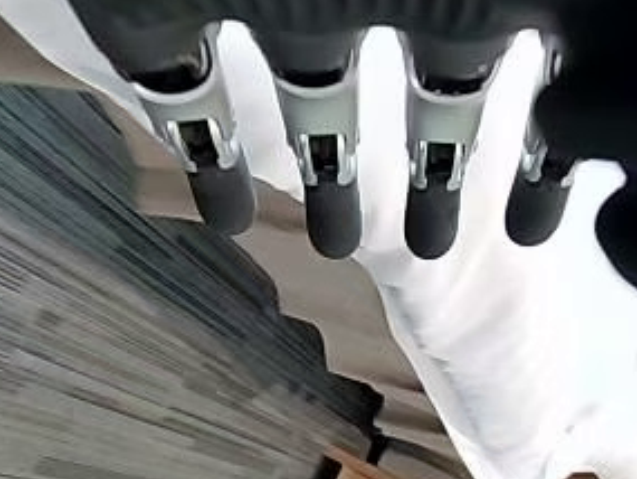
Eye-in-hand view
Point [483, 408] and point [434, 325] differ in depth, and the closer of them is point [434, 325].
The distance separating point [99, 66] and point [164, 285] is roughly 75 centimetres.
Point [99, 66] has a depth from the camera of 39 centimetres.
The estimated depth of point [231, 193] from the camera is 17 centimetres.
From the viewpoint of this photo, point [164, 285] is 112 centimetres away.
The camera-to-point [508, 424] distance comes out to 91 centimetres.
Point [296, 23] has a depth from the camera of 9 centimetres.
